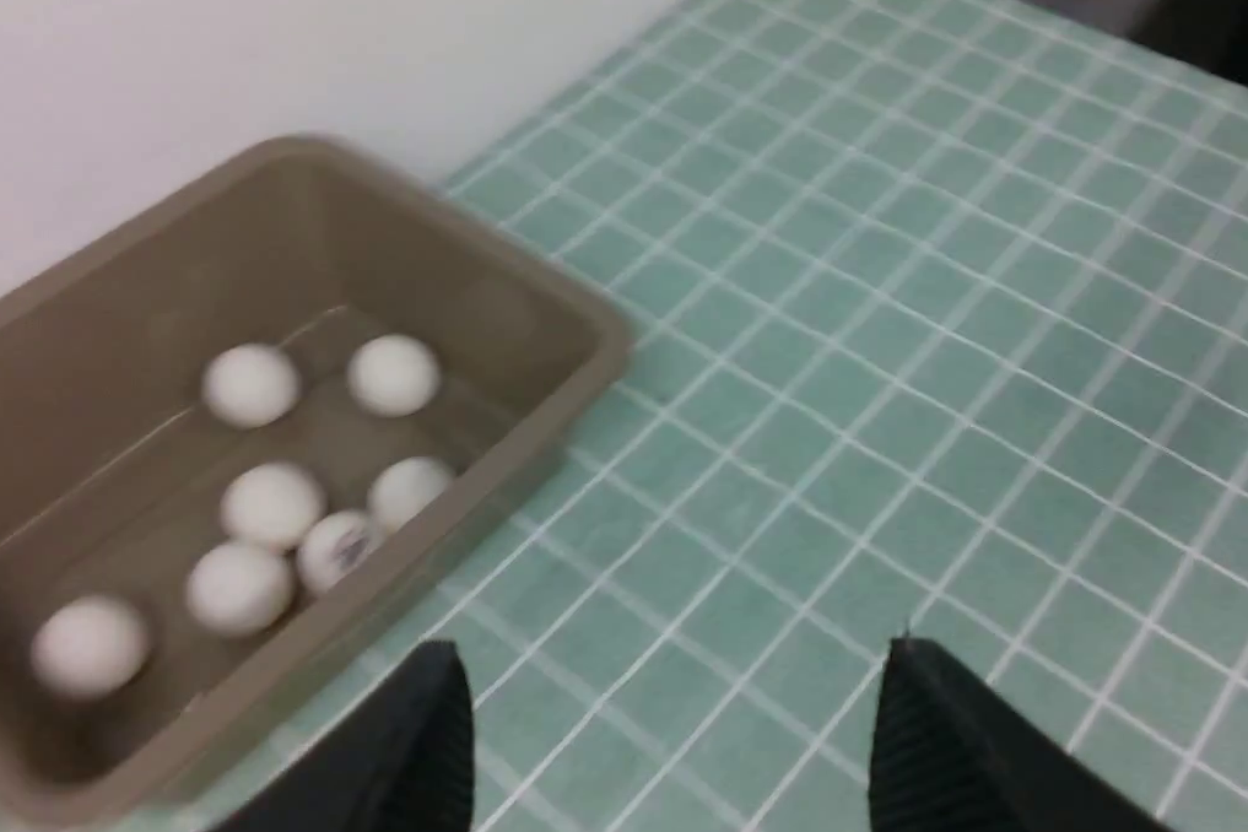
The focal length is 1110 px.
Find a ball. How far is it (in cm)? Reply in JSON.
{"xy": [252, 376], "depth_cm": 51.2}
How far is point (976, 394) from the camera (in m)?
0.525
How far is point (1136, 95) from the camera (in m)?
0.681
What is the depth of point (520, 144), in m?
0.645
